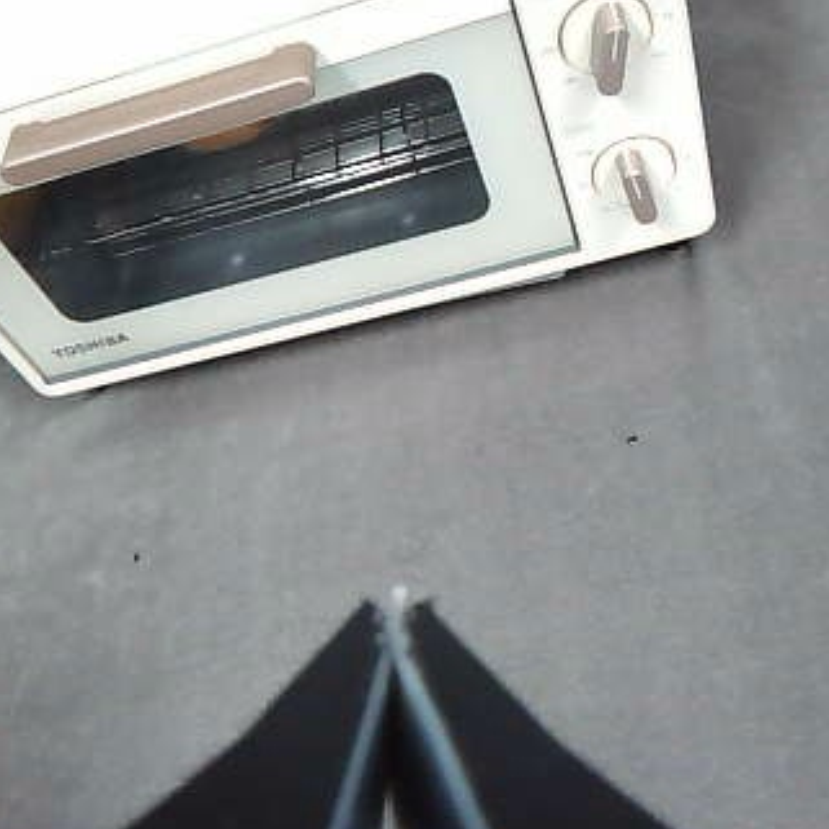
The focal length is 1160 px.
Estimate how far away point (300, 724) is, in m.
0.10
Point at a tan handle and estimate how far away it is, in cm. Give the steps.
Pixel: (218, 102)
Opposite edges: (3, 164), (312, 71)
Size in the image = √((312 − 3)² + (164 − 71)²) = 323 px
Physical size ≈ 12.9 cm
Distance = focal length × physical size / size in the image = 1160 × 12.9 / 323 = 46.3 cm
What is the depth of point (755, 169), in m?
0.60
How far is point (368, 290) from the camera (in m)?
0.57
